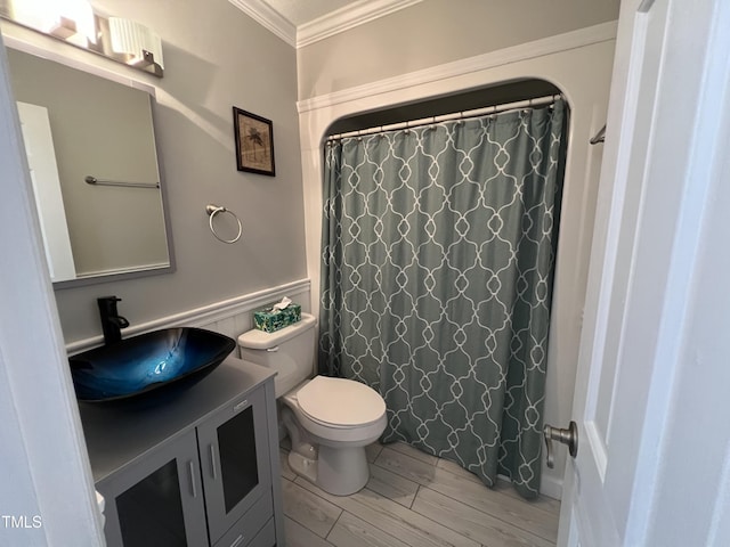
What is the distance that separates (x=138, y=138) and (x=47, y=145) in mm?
266

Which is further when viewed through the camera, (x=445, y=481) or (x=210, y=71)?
(x=445, y=481)

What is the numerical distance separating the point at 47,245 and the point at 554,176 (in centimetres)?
190

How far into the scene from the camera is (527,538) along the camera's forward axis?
1337 mm

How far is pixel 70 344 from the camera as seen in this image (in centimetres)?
102

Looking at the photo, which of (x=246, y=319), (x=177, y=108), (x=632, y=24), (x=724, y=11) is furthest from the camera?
(x=246, y=319)

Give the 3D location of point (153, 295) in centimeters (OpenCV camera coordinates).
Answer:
(-87, 9, 125)

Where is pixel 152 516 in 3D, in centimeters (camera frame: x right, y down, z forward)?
(-59, 67, 84)

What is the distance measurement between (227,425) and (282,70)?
181 cm

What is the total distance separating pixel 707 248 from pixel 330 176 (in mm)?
1755

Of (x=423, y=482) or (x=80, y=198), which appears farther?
(x=423, y=482)

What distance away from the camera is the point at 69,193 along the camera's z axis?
100 centimetres

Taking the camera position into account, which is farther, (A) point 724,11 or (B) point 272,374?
(B) point 272,374

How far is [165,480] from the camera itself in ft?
2.81

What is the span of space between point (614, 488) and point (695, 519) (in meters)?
0.19

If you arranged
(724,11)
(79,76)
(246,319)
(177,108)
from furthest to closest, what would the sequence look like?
1. (246,319)
2. (177,108)
3. (79,76)
4. (724,11)

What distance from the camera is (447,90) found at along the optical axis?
4.84ft

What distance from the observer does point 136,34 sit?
109cm

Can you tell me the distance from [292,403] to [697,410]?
1586mm

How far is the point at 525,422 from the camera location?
1504 millimetres

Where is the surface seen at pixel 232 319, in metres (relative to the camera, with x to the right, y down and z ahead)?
(-0.67, 0.23, 1.54)

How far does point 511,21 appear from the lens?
131cm

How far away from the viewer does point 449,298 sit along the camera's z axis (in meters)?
1.61
